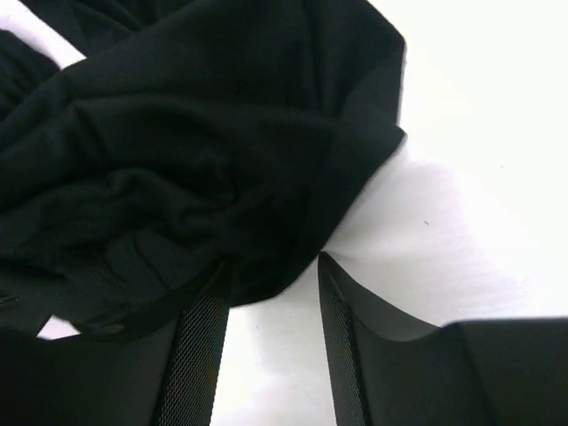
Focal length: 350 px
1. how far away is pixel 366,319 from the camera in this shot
7.9 cm
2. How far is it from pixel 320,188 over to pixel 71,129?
11.3 cm
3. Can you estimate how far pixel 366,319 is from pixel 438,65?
9.0 cm
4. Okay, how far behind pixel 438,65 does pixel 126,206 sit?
4.6 cm
